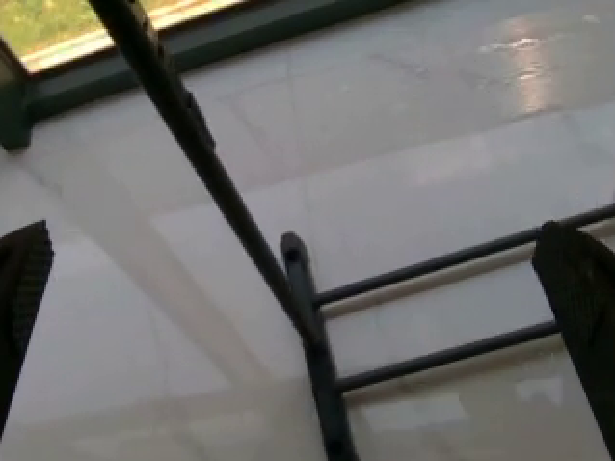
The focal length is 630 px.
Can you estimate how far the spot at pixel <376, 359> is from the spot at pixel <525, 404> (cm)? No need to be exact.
Around 19 cm
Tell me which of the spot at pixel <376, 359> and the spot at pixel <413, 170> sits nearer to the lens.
The spot at pixel <376, 359>
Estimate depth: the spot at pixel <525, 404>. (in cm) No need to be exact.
Around 79 cm
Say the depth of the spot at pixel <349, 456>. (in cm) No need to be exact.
Around 76 cm
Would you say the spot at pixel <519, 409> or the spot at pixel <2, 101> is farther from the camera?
The spot at pixel <2, 101>
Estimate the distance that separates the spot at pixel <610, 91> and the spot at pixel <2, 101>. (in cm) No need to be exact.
Around 98 cm
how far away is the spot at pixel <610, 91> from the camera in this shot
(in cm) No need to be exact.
Around 100 cm
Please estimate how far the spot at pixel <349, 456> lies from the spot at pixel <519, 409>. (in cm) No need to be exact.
Around 21 cm
